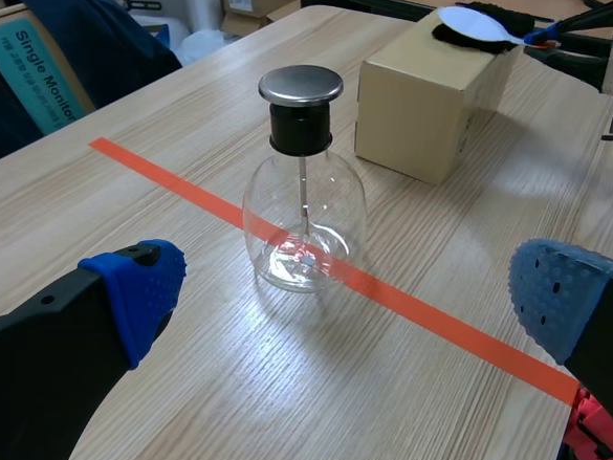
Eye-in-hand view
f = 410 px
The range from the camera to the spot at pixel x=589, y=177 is 401 millimeters.
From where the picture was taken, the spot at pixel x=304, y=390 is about 268 millimeters away.
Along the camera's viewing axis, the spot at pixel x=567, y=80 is 538 millimeters out.
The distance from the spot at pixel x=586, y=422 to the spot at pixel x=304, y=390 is 175 millimeters.
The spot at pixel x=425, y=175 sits 403 millimeters from the camera.
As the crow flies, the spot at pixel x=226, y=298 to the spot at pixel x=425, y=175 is 223 millimeters.
